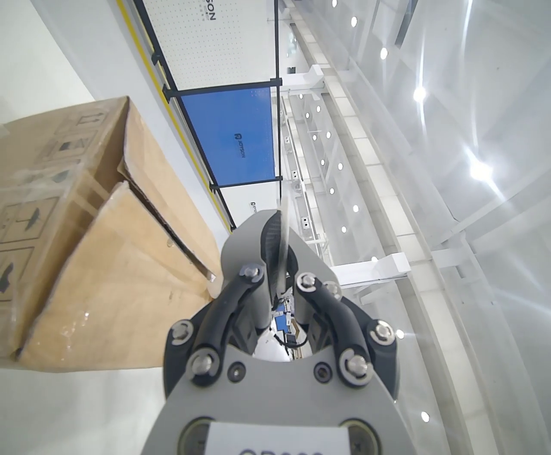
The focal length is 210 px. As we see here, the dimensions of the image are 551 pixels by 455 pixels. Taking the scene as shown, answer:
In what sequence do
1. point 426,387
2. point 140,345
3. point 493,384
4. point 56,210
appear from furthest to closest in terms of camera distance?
point 426,387
point 493,384
point 140,345
point 56,210

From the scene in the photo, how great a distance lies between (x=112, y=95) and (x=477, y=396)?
800.1cm

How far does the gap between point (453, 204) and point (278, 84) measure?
5082 mm

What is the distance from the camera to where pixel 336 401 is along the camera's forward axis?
54 mm

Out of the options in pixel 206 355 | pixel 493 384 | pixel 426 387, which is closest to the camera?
pixel 206 355

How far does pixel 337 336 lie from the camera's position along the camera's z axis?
0.07 metres

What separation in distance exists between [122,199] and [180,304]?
14.7 centimetres

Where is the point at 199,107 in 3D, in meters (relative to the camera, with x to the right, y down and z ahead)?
(-0.864, -1.269, 2.133)

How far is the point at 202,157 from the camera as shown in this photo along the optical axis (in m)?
2.68

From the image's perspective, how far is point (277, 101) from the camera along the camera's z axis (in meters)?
2.21

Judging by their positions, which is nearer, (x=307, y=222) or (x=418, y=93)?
(x=418, y=93)

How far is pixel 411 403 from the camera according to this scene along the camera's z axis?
517.0cm

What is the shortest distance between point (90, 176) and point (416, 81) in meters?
7.02

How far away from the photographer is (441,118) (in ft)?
15.27

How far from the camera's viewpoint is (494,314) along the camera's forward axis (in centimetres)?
414.8

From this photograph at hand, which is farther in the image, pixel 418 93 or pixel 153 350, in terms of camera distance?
pixel 418 93

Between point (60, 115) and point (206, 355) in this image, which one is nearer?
point (206, 355)

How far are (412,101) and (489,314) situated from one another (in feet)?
17.98

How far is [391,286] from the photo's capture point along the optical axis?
6.20m

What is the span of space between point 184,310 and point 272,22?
2275 millimetres

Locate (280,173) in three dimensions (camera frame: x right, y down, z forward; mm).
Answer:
(-15, -822, 3151)

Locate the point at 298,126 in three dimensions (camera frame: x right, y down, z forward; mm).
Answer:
(765, -4387, 8825)

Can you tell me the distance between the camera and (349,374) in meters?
0.06
